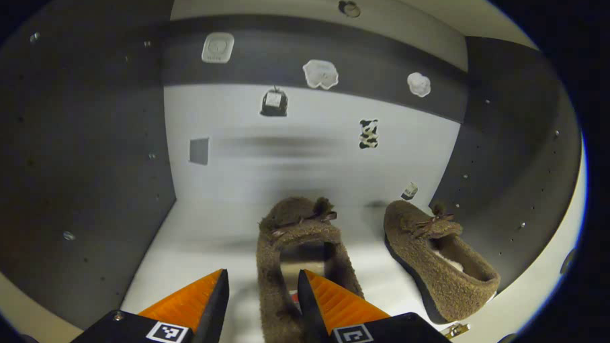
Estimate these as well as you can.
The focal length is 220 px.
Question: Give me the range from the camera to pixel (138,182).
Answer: About 18.1 cm.

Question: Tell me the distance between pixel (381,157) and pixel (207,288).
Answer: About 30.7 cm.

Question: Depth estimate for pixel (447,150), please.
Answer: About 34.2 cm.

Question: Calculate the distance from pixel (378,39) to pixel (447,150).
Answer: About 25.0 cm.

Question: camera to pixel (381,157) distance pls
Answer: About 32.6 cm.

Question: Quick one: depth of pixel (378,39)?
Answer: About 23.7 cm.

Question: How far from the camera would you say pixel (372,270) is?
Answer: About 22.2 cm.

